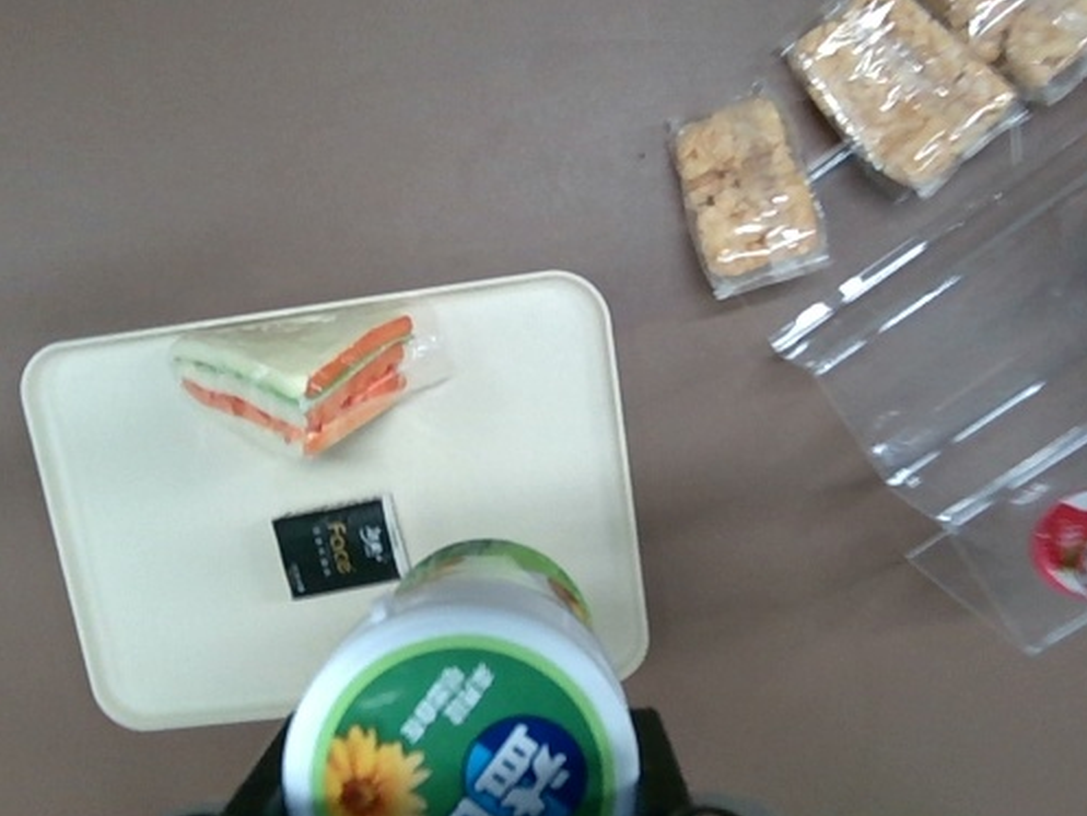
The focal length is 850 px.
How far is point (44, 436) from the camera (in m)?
0.554
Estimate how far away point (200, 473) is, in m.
0.552
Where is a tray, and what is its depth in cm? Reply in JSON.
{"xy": [165, 504], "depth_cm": 55.7}
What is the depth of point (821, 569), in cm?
53.9
